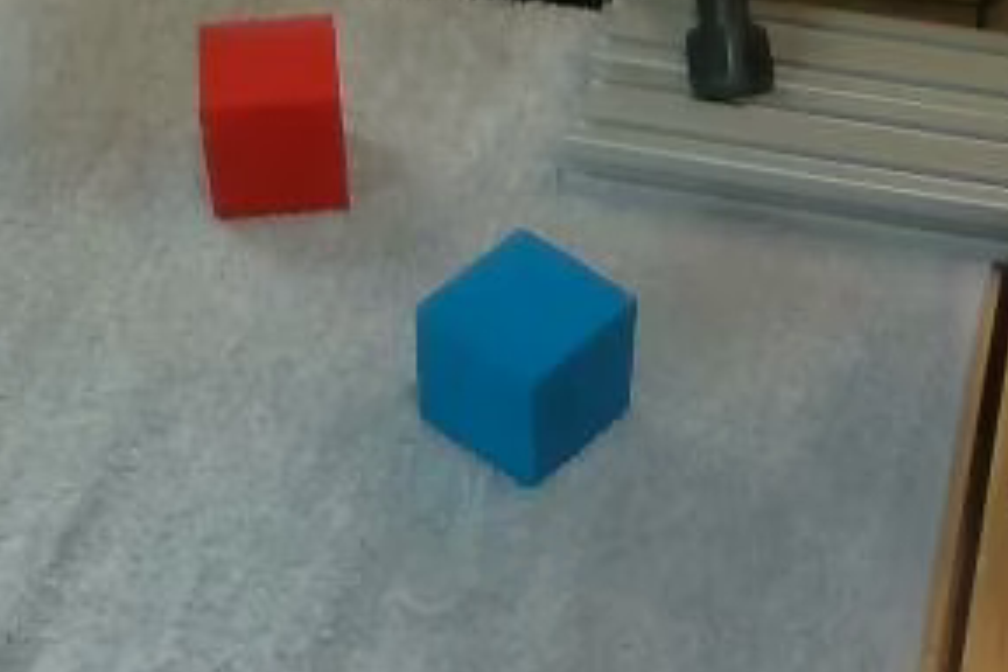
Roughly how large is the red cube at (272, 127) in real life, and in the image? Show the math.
Actual size ≈ 5.0 cm
Endpoints: (264, 23), (279, 211)
Size in pixels = √((279 - 264)² + (211 - 23)²) = 189 px
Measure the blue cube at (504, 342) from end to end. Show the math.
Actual size ≈ 5.4 cm
Endpoints: (431, 296), (618, 415)
Size in pixels = √((618 - 431)² + (415 - 296)²) = 222 px
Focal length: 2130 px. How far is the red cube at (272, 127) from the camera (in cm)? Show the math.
Distance from the camera = focal length × actual size / size in pixels = 2130 × 5.0 / 189 = 56.3 cm
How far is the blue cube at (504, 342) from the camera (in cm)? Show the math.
Distance from the camera = focal length × actual size / size in pixels = 2130 × 5.4 / 222 = 51.8 cm
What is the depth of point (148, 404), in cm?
52.1
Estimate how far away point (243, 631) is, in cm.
47.8
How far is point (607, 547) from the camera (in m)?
0.492
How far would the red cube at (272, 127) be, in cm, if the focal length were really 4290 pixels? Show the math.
Distance from the camera = focal length × actual size / size in pixels = 4290 × 5.0 / 189 = 113.5 cm
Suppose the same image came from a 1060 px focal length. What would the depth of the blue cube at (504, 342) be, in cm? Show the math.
Distance from the camera = focal length × actual size / size in pixels = 1060 × 5.4 / 222 = 25.8 cm
